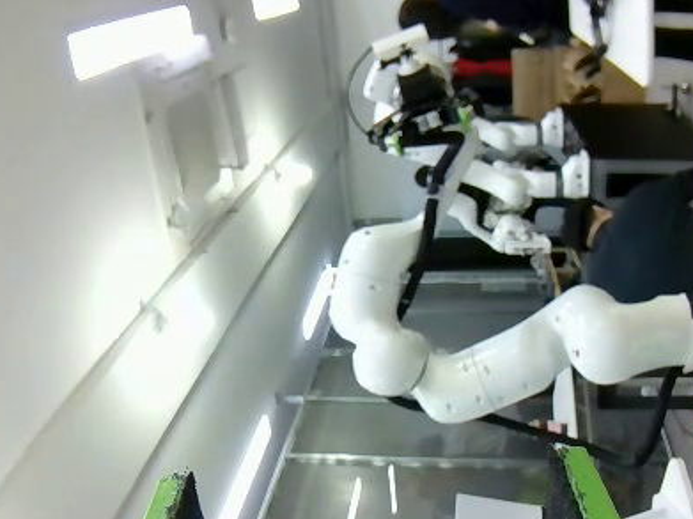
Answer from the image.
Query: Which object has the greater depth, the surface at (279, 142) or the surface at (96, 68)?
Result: The surface at (279, 142).
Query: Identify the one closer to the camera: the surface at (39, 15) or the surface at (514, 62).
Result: The surface at (39, 15).
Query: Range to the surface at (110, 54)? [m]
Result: 2.78 meters.
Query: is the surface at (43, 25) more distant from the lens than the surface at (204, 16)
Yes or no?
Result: No.
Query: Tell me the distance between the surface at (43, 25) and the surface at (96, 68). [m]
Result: 0.38 meters.
